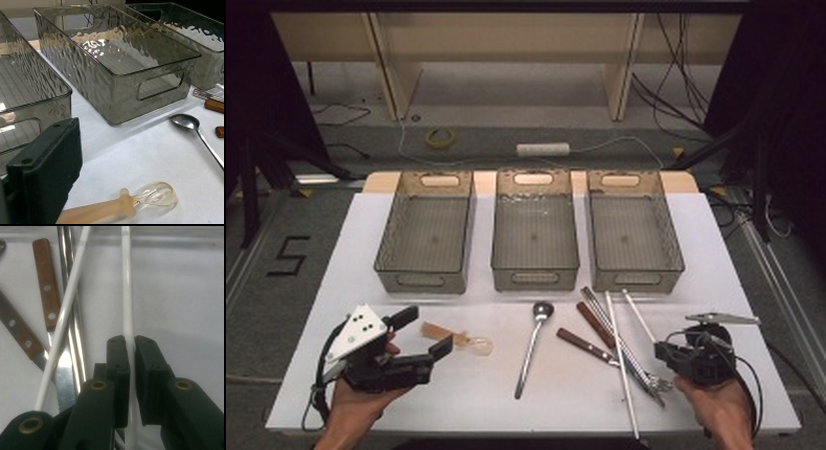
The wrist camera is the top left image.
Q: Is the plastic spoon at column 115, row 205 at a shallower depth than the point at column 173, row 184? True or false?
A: True
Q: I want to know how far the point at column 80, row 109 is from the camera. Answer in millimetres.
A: 326 millimetres
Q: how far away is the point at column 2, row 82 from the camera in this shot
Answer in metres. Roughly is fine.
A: 0.36 metres
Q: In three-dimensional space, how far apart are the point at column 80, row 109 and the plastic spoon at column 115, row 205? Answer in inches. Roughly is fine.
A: 6 inches
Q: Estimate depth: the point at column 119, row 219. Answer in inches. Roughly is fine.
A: 8 inches
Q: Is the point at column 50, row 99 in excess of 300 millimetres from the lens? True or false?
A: False
